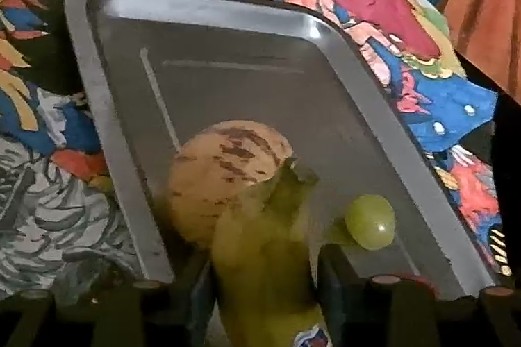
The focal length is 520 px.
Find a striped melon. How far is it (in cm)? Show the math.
Location: (226, 177)
Edges: (170, 224), (261, 123)
Apparent span = √((261 - 170)² + (224 - 123)²) = 136 px
True span ≈ 4.9 cm
Distance from the camera = focal length × true span / apparent span = 520 × 4.9 / 136 = 18.7 cm
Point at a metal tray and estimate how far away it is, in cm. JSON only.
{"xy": [233, 73], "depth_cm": 29.0}
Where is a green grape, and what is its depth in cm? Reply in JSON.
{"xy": [370, 222], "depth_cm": 24.4}
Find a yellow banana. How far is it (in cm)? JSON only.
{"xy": [271, 281], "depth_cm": 12.4}
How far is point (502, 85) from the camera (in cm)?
90.3
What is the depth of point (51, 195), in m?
0.18
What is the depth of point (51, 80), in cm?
21.2
